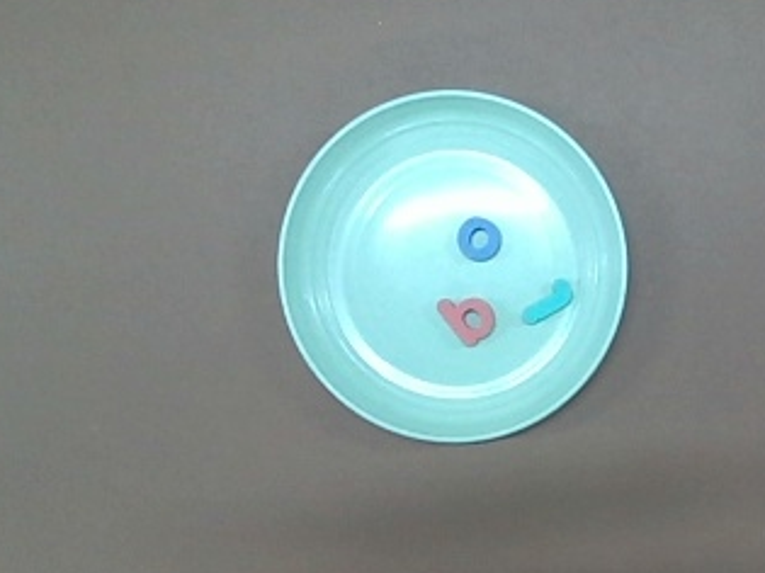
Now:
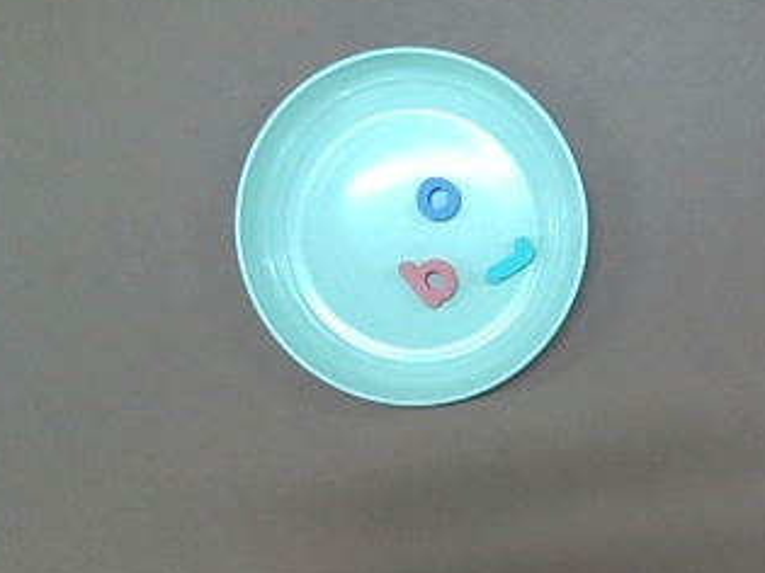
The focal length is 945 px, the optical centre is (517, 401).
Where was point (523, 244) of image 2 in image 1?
[561, 286]
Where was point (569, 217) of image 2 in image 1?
[608, 263]
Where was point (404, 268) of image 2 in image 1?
[442, 306]
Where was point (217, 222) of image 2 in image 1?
[258, 253]
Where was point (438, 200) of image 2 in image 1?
[479, 240]
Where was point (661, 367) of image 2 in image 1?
[693, 412]
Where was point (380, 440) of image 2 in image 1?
[410, 475]
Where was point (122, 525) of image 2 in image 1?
[149, 551]
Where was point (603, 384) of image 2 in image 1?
[635, 427]
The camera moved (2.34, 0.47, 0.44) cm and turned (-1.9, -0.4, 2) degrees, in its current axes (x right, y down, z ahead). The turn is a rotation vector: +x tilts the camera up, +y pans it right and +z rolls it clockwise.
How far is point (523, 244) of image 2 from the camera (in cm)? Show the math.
In image 1: (561, 286)
Lens distortion: small
With the camera's turn undone = (561, 286) rotated by (1.9, 0.4, -2) degrees = (563, 252)
Parallax in x = 563 - 523 = 40 px
Pixels from centre = 563 - 517 = 46 px
Depth = (focal length × move right - pixels from centre × move ahead) / parallax = (945 × 2.34 - 46 × 0.44) / 40 = (2211.3 - 20.24) / 40 = 2191.06 / 40 = 54.8 cm
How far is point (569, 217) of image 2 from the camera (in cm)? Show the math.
In image 1: (608, 263)
Lens distortion: small
With the camera's turn undone = (608, 263) rotated by (1.9, 0.4, -2) degrees = (610, 227)
Parallax in x = 610 - 569 = 41 px
Pixels from centre = 610 - 517 = 93 px
Depth = (focal length × move right - pixels from centre × move ahead) / parallax = (945 × 2.34 - 93 × 0.44) / 41 = (2211.3 - 40.92) / 41 = 2170.38 / 41 = 52.9 cm
